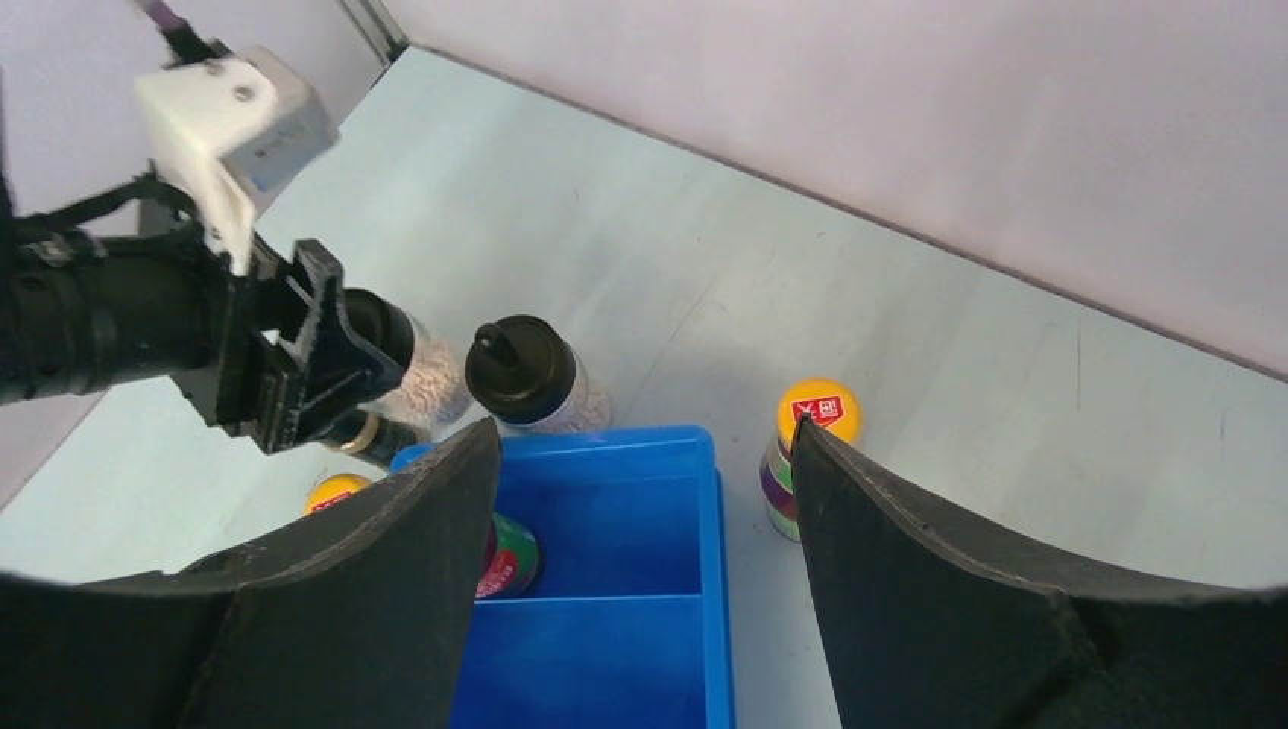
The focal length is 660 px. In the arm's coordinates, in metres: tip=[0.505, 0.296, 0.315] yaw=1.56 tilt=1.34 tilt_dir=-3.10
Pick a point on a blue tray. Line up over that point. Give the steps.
Blue tray: at (602, 652)
Where the gripper would land: (742, 587)
Gap right in the image ≈ -0.089 m
Gap up in the image ≈ -0.037 m
Image right, in the arm's axes = (cos(yaw), sin(yaw)) = (cos(1.56), sin(1.56)) = (0.011, 1.000)
Image up, in the arm's axes = (-sin(yaw), cos(yaw)) = (-1.000, 0.011)
Move = gap right × image right + gap up × image up = -0.089 × (0.011, 1.000) + (-0.037) × (-1.000, 0.011) = (0.036, -0.089) m
New position = tip + move = (0.505, 0.296) + (0.036, -0.089) = (0.541, 0.207) m
Distance to move = √(0.036² + (-0.089)²) = 0.096 m
Lined up already (within 0.02 m)? 0.096 ≥ 0.02, so no
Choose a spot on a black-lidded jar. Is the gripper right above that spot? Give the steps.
Black-lidded jar: at (529, 380)
Where the gripper would land: (742, 587)
Gap right in the image ≈ -0.107 m
Gap up in the image ≈ 0.104 m
Image right, in the arm's axes = (cos(yaw), sin(yaw)) = (cos(1.56), sin(1.56)) = (0.011, 1.000)
Image up, in the arm's axes = (-sin(yaw), cos(yaw)) = (-1.000, 0.011)
Move = gap right × image right + gap up × image up = -0.107 × (0.011, 1.000) + 0.104 × (-1.000, 0.011) = (-0.105, -0.106) m
New position = tip + move = (0.505, 0.296) + (-0.105, -0.106) = (0.400, 0.190) m
Distance to move = √((-0.105)² + (-0.106)²) = 0.149 m
Lined up (within 0.02 m)? 0.149 ≥ 0.02, so no
